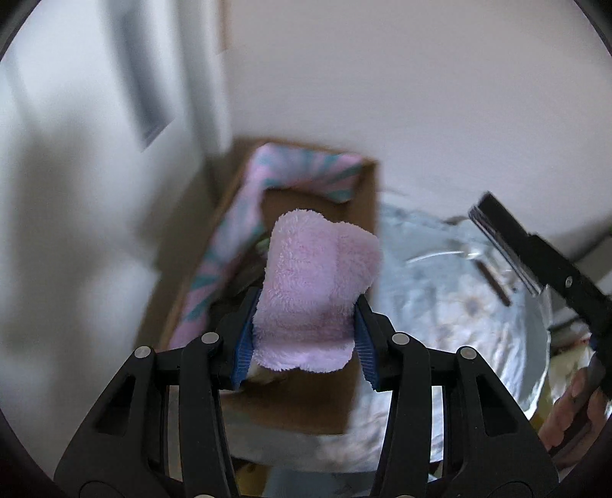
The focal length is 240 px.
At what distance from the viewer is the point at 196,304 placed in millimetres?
223

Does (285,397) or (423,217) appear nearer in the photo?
(285,397)

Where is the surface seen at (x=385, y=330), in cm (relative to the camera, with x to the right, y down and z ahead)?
(3.2, 3.2, 8.6)

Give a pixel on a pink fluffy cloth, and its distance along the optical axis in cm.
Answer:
(318,276), 10.5 cm

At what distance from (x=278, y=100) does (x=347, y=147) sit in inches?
4.50

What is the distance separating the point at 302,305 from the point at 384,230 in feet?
1.007

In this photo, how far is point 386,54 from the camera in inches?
7.07

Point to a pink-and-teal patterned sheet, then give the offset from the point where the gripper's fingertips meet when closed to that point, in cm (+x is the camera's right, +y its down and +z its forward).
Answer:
(237, 230), offset (-8.2, -5.7, 14.9)

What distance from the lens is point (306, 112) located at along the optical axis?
0.263 metres

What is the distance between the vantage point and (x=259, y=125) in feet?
0.926

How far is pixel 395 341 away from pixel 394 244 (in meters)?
0.313

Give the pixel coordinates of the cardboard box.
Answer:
(365, 199)

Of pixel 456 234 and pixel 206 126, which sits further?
pixel 456 234

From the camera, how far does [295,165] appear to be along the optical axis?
33.2cm

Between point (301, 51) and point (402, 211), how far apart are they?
11.78 inches

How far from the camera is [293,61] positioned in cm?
20.3

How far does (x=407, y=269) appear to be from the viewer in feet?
1.136

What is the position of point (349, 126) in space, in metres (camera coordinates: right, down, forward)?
(0.057, -0.159, 0.274)

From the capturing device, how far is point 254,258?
0.324m

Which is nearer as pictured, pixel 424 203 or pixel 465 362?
pixel 465 362
